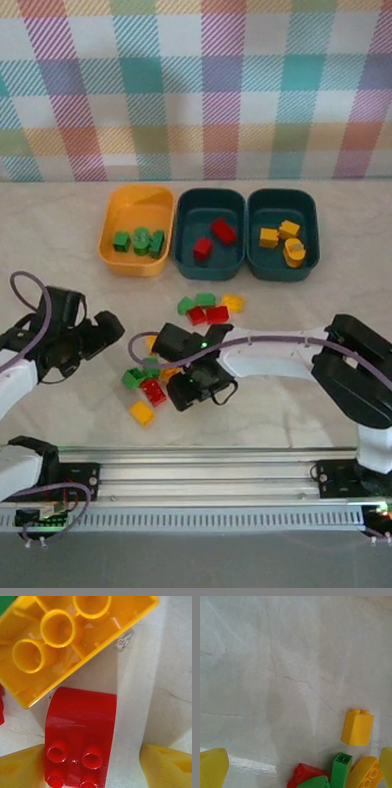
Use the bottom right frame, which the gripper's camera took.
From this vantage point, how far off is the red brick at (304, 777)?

About 167 mm.

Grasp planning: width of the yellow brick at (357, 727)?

About 35 mm.

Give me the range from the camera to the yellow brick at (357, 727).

About 189 mm.

